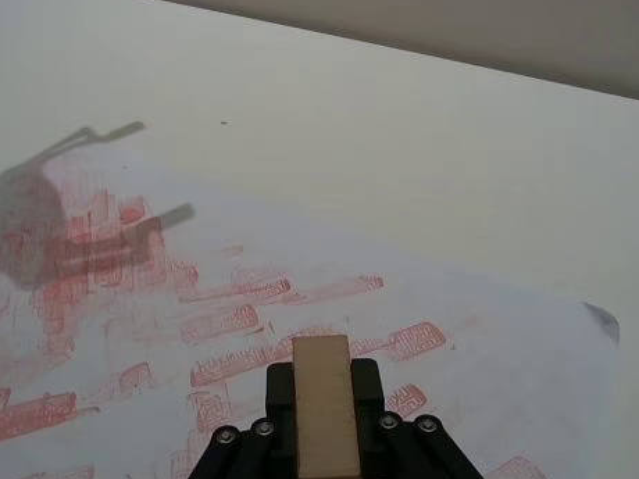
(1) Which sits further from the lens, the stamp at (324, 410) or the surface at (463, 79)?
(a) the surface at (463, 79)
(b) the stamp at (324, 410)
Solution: (a)
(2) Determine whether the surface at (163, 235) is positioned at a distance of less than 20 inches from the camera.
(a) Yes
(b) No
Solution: (a)
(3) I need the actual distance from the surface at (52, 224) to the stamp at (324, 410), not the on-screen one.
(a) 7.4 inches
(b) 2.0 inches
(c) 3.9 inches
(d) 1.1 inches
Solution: (a)
